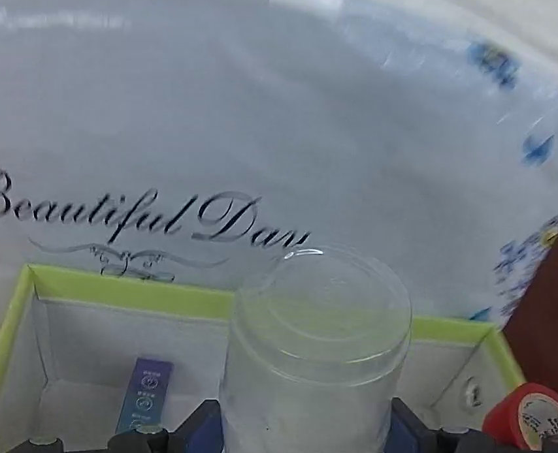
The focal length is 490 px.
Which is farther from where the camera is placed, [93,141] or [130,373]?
[130,373]

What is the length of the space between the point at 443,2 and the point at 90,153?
0.569 ft

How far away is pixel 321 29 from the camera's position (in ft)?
0.606

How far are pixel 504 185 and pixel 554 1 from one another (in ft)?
0.348

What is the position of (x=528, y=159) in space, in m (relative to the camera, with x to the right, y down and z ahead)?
(0.129, -0.038, 0.229)

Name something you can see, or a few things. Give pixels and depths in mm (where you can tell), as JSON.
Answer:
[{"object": "purple-blue slim packet", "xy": [146, 395], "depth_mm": 238}, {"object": "clear plastic cup", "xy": [313, 372]}]

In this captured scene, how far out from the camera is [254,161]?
212 mm

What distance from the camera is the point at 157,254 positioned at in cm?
23.0

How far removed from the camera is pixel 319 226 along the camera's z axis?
0.234 meters

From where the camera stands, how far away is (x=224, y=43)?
0.183m

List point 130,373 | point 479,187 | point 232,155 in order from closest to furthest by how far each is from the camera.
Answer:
point 232,155, point 479,187, point 130,373

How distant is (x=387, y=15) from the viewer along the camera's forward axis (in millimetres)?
187

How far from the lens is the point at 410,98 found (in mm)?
205

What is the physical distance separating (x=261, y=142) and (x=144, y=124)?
50 millimetres

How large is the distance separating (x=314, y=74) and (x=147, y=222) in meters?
0.100

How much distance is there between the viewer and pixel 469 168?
8.96 inches

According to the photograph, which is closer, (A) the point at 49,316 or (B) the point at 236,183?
(B) the point at 236,183

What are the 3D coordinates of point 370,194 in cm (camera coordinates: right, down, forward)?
(4.3, -1.6, 22.9)
